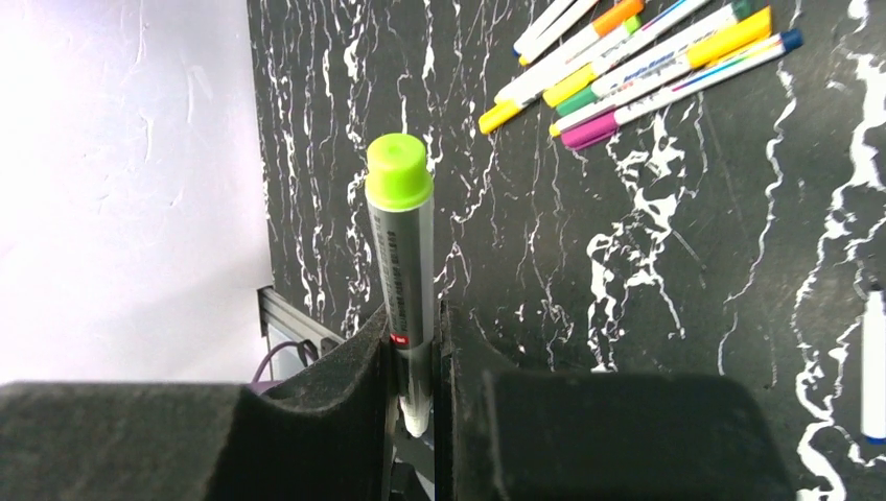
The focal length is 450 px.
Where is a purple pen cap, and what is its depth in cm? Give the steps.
Pixel: (601, 127)
Edges: (564, 143), (615, 121)
Size in pixels = sqrt((615 - 564)^2 + (143 - 121)^2) = 56 px
Real size ≈ 3.7 cm
Depth = focal length * real size / size in pixels = 450 * 3.7 / 56 = 29.7 cm
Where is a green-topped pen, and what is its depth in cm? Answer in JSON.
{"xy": [398, 177], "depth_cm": 8.0}
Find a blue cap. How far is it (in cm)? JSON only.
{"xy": [792, 37], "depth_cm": 23.2}
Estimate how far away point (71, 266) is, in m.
0.60
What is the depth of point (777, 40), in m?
0.23
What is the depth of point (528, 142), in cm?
36.2
